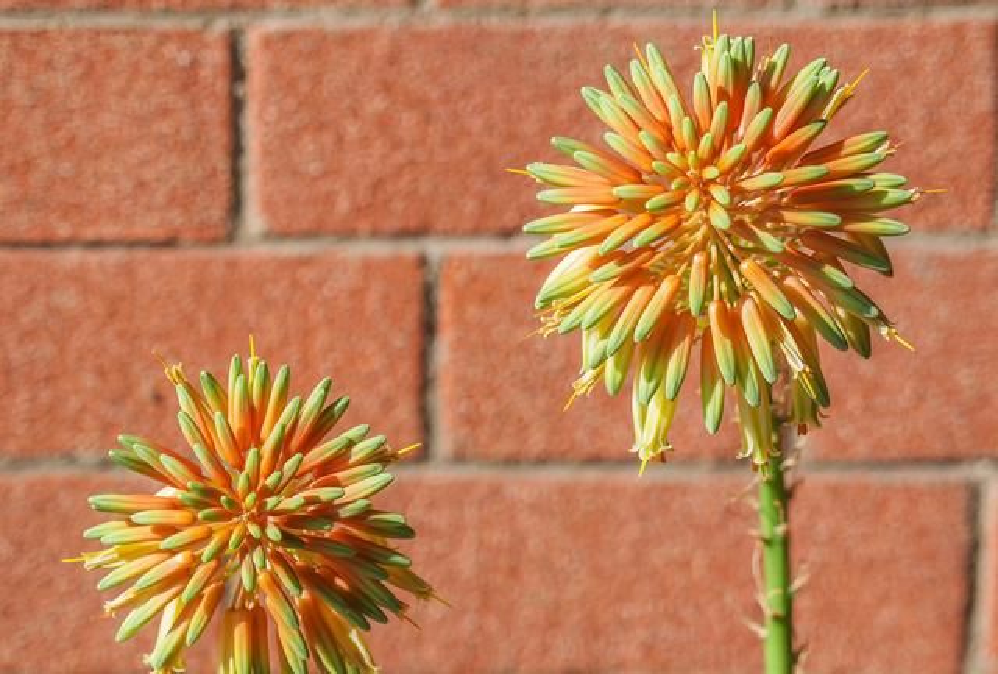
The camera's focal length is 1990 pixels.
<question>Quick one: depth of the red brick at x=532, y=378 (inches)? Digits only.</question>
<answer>21.2</answer>
